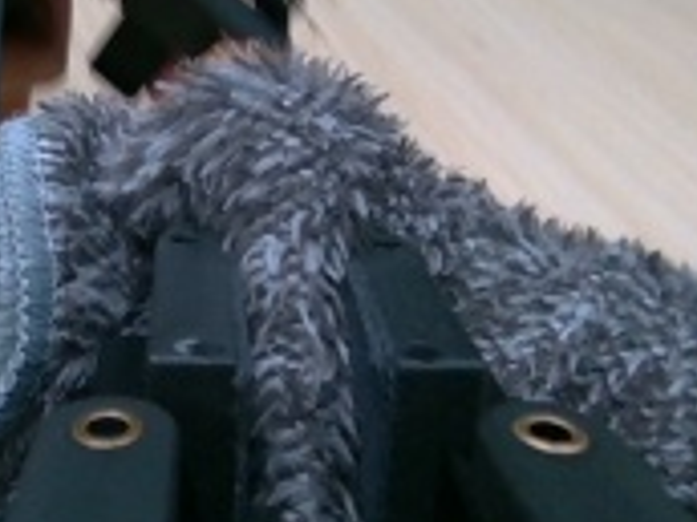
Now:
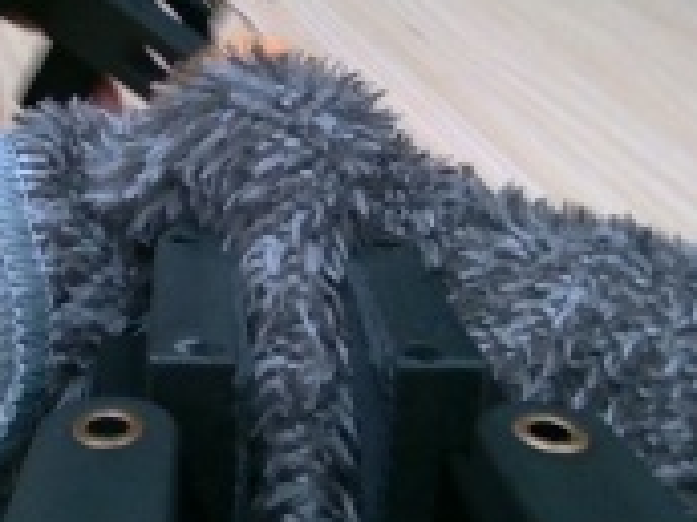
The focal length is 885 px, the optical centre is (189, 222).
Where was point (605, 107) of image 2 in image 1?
[667, 126]
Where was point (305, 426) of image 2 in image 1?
moved
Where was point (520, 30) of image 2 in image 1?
[582, 43]
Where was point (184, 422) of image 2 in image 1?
on the gripper
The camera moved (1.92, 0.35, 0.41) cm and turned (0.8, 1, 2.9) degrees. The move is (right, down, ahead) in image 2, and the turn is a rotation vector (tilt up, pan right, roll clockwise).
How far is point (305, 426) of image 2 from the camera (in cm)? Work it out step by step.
In image 1: it moved, so can't triangulate
Depth by eye ~ 8.1 cm
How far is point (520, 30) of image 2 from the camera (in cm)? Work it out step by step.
In image 1: (582, 43)
Lens distortion: small
Corrected for the turn = (582, 43) rotated by (-0.8, -1, -2.9) degrees = (553, 38)
Parallax in x = 553 - 520 = 33 px
Pixels from centre = 553 - 189 = 364 px
Depth = (focal length * move right - pixels from centre * move ahead) / parallax = (885 * 1.92 - 364 * 0.41) / 33 = (1699.2 - 149.24) / 33 = 1549.96 / 33 = 47.0 cm
